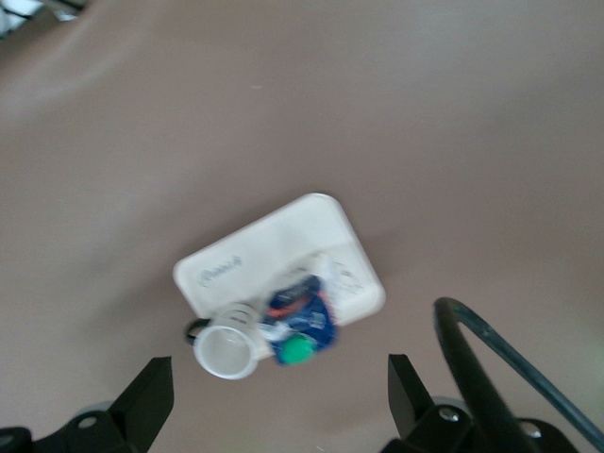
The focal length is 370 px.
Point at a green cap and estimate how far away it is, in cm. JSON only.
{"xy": [296, 349], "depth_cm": 42.6}
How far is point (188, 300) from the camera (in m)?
0.651
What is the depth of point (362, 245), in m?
0.589
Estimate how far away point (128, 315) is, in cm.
67.7
